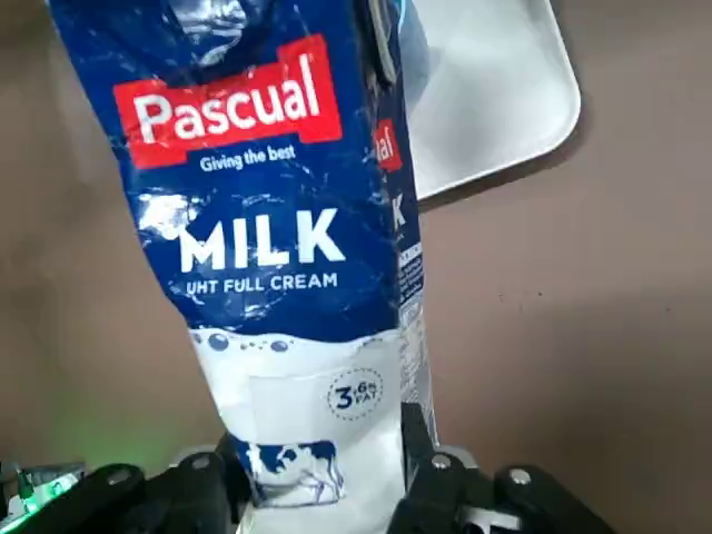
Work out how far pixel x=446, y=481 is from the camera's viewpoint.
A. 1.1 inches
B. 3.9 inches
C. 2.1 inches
B.
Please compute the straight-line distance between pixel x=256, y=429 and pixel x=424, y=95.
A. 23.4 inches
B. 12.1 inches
B.
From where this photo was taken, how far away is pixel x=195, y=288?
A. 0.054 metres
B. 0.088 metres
B.
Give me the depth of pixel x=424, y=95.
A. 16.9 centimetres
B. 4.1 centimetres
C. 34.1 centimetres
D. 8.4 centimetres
C.
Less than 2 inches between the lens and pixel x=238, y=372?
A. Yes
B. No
B.
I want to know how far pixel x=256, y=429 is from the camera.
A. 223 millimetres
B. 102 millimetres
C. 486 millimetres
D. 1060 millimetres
B.
